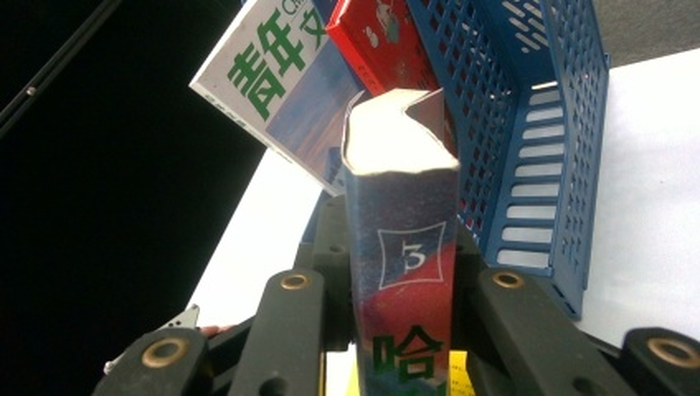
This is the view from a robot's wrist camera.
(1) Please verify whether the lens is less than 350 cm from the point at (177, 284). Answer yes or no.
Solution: Yes.
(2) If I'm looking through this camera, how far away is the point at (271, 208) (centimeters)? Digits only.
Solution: 64.2
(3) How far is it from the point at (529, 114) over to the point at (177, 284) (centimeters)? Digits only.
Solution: 144.8
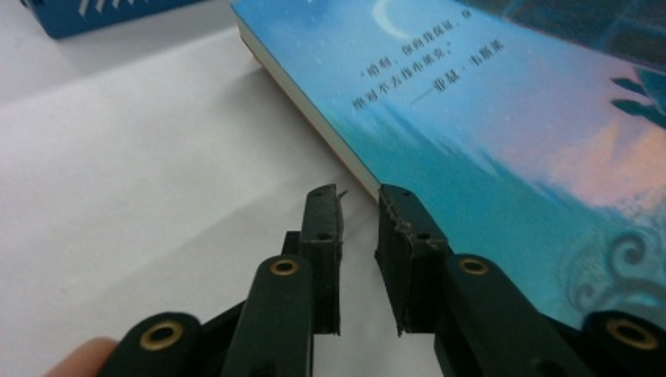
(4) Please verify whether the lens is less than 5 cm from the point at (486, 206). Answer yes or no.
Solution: No.
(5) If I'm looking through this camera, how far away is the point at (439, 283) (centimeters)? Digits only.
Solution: 7.0
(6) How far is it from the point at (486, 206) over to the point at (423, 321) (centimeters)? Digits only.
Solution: 3.8
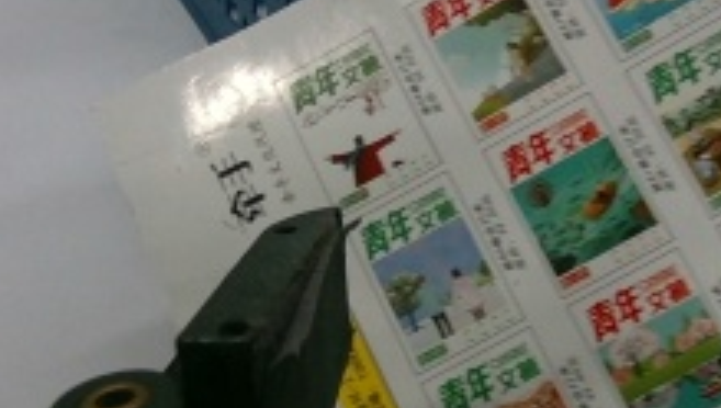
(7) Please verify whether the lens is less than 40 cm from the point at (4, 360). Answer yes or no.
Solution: Yes.
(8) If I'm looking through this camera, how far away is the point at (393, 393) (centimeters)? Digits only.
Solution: 16.6
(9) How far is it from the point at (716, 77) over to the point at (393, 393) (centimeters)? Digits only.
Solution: 10.0
